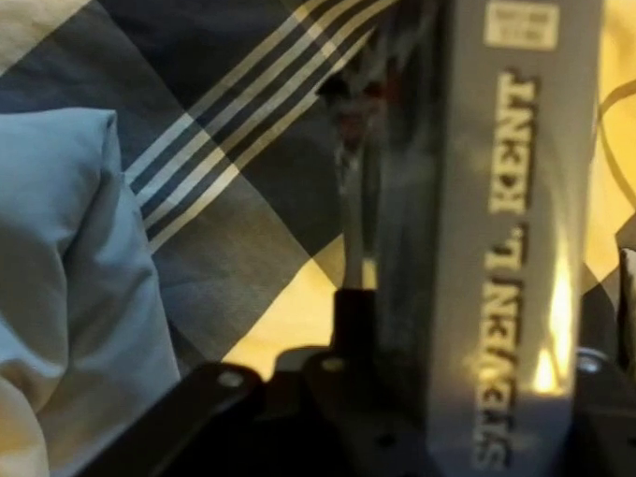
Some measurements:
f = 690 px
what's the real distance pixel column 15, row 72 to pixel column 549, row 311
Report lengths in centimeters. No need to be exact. 24 centimetres
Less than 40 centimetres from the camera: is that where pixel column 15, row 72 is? yes
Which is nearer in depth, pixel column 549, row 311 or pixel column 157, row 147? pixel column 549, row 311
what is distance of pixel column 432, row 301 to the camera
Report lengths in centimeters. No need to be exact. 10 centimetres
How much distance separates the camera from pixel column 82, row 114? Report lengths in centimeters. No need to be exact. 23 centimetres
